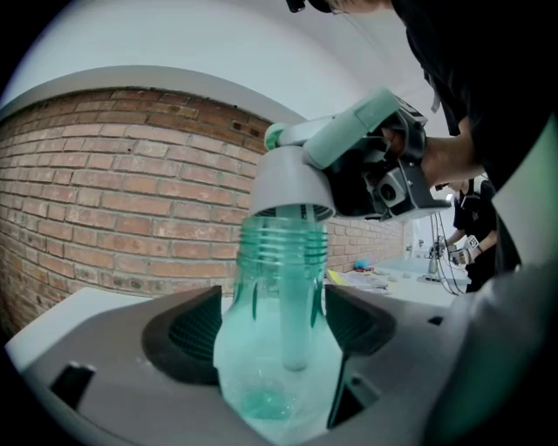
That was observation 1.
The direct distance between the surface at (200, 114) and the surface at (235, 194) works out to 339 millimeters.
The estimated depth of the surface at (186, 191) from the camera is 349 millimeters.
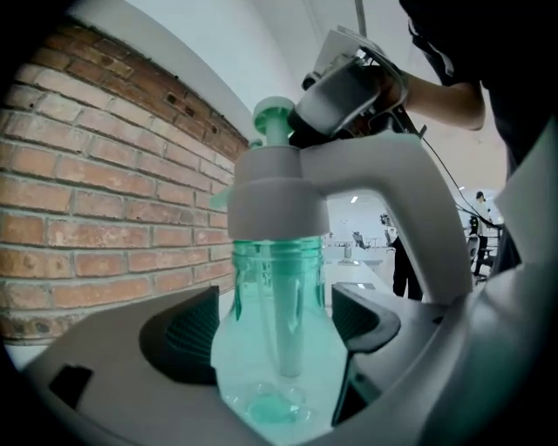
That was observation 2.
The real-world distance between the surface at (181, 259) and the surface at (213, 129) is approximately 477 millimeters.
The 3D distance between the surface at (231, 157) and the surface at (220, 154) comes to 66 millimeters.
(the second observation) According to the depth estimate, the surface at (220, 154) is 457 millimeters from the camera.
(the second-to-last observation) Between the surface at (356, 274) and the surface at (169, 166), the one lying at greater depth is the surface at (356, 274).
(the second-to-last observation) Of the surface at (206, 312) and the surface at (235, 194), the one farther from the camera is the surface at (235, 194).
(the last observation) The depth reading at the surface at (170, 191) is 292 millimeters.
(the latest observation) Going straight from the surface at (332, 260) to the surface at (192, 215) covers 971 millimeters.
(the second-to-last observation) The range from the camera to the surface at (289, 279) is 73 millimeters.
